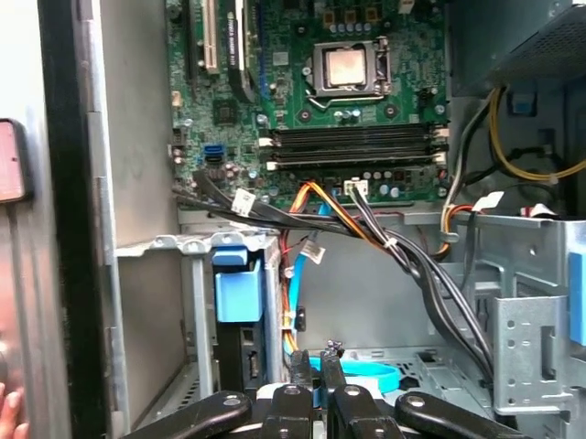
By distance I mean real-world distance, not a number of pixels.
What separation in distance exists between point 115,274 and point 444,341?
0.980 ft

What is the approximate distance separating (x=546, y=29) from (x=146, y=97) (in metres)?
0.269

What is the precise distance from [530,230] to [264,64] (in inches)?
9.58

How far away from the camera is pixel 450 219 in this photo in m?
0.306

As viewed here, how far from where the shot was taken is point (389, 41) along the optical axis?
314 millimetres

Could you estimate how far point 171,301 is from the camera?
316mm

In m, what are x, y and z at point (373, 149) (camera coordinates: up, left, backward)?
(0.064, -0.069, -0.311)

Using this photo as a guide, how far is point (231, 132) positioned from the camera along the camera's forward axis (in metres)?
0.324

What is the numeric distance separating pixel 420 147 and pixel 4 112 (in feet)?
1.295

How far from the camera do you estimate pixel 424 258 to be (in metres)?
0.263

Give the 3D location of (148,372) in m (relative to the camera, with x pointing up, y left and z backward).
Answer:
(-0.107, 0.103, -0.257)

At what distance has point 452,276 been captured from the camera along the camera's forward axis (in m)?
0.281

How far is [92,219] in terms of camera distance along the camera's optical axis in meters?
0.175

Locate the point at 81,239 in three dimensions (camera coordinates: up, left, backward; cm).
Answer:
(-0.8, 10.2, -17.4)

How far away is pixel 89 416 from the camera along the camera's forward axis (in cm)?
17.9

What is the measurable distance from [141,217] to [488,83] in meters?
0.291

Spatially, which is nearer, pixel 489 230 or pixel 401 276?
pixel 489 230

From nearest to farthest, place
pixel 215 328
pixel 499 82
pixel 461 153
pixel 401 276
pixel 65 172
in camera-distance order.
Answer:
pixel 65 172 → pixel 215 328 → pixel 499 82 → pixel 461 153 → pixel 401 276

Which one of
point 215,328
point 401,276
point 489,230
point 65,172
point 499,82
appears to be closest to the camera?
point 65,172

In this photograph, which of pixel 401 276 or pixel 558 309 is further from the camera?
pixel 401 276

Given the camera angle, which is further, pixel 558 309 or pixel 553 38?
pixel 553 38

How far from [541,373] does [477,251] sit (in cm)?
10.1

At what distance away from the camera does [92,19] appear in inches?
6.86
